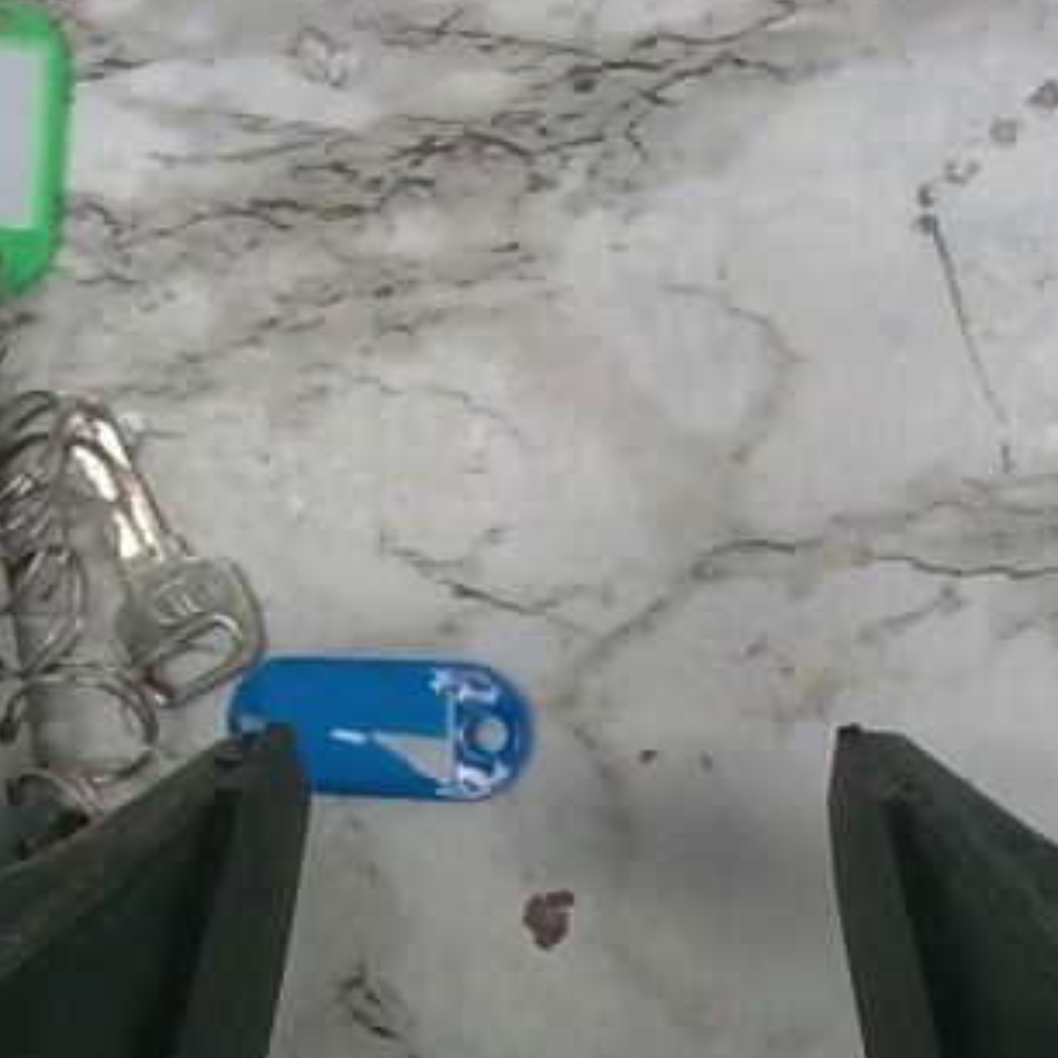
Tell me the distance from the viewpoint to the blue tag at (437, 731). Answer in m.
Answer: 0.212 m
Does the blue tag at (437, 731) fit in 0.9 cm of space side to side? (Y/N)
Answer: N
